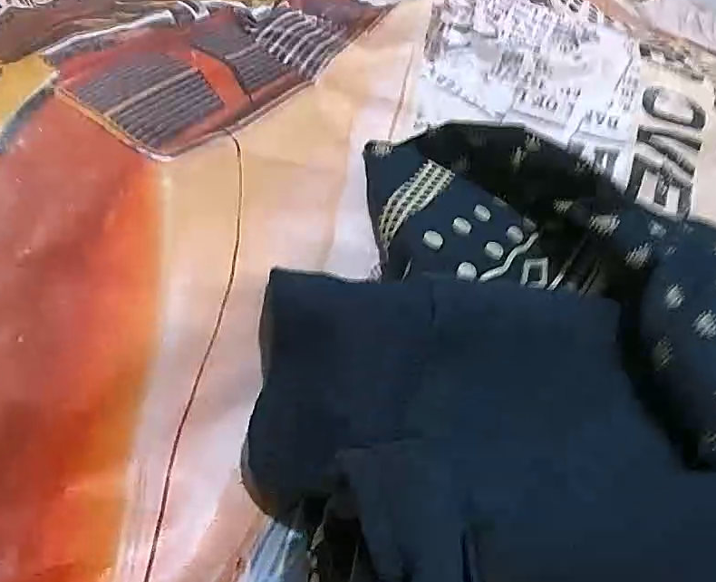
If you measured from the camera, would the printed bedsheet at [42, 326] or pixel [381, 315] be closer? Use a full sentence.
Looking at the printed bedsheet at [42, 326] and pixel [381, 315], the camera sits closer to the printed bedsheet at [42, 326].
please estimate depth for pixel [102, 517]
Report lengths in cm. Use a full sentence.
Pixel [102, 517] is at a depth of 13.3 centimeters.
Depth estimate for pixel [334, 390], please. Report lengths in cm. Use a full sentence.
In camera coordinates, pixel [334, 390] has a depth of 15.9 centimeters.
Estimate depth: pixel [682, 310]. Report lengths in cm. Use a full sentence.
Pixel [682, 310] sits 18.7 centimeters from the camera.
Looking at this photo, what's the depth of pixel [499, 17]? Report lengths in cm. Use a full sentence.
Pixel [499, 17] lies at roughly 30.5 centimeters from the camera.
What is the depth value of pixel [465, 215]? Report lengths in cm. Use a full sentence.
In camera coordinates, pixel [465, 215] has a depth of 22.8 centimeters.
